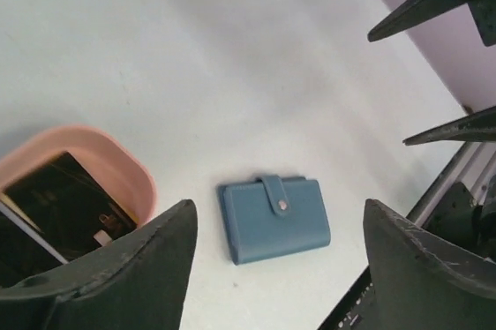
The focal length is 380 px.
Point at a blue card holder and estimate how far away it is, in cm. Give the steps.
Location: (274, 218)
Endpoints: (265, 175), (283, 255)
Apparent size = √((283 − 265)² + (255 − 175)²) = 82 px
Actual size ≈ 7.9 cm
Depth = focal length × actual size ÷ apparent size = 380 × 7.9 ÷ 82 = 36.6 cm
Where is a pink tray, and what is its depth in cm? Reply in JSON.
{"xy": [108, 161], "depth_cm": 31.5}
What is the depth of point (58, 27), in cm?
34.8
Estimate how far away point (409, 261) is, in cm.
9.9
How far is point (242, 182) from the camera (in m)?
0.380
